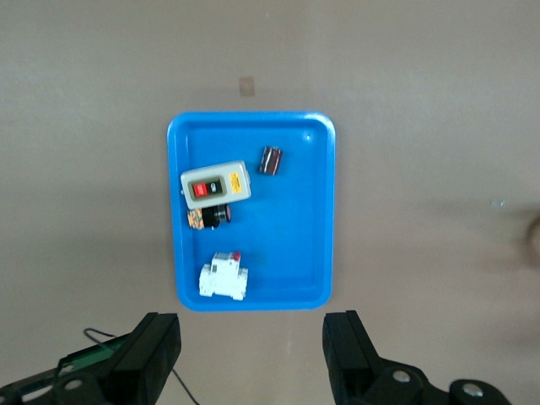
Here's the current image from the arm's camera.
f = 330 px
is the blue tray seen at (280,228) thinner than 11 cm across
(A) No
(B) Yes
(A)
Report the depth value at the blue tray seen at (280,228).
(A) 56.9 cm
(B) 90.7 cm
(A)
